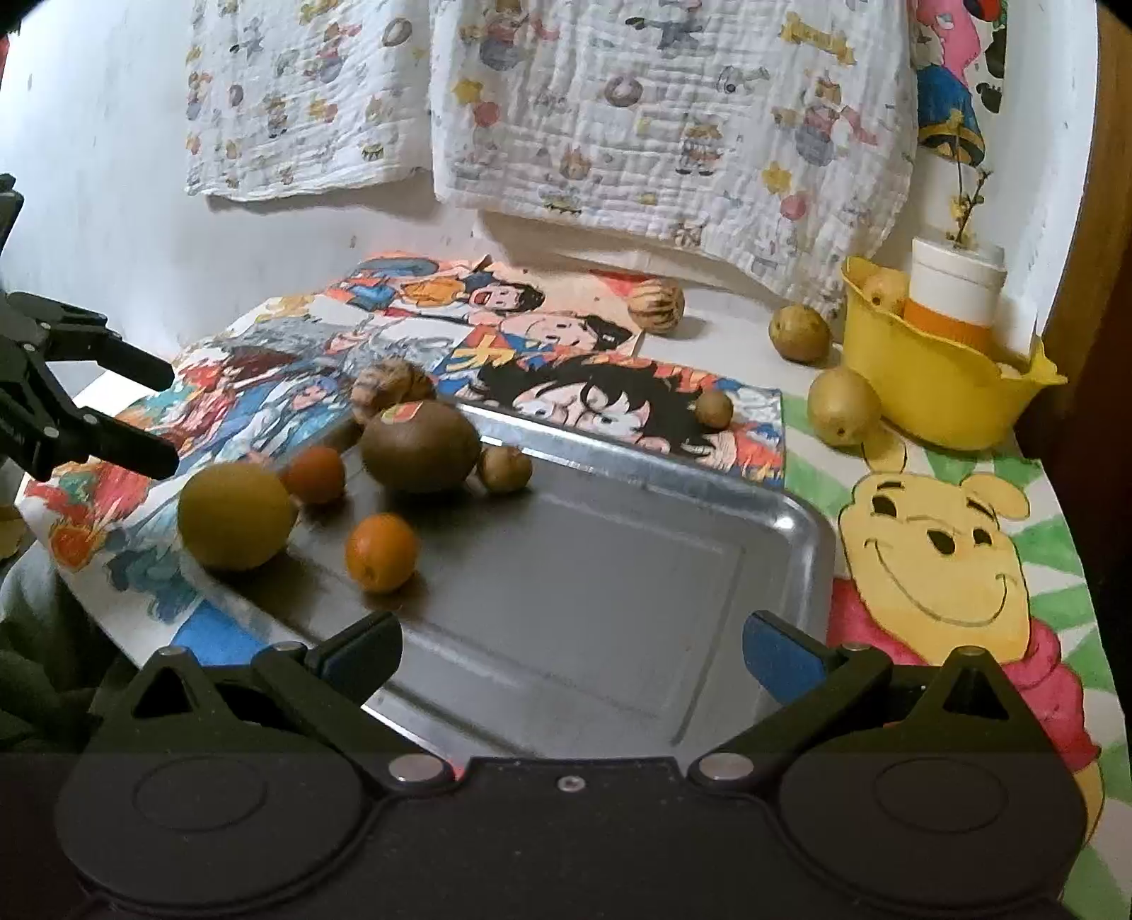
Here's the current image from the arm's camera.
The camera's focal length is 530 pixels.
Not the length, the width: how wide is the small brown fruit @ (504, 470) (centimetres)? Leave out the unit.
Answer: 2.9
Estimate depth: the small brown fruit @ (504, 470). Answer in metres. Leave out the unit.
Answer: 0.277
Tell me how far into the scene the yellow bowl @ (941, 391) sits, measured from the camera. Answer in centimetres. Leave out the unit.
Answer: 30.6
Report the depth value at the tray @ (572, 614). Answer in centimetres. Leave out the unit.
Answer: 22.9
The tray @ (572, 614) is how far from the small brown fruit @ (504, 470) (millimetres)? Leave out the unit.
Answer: 88
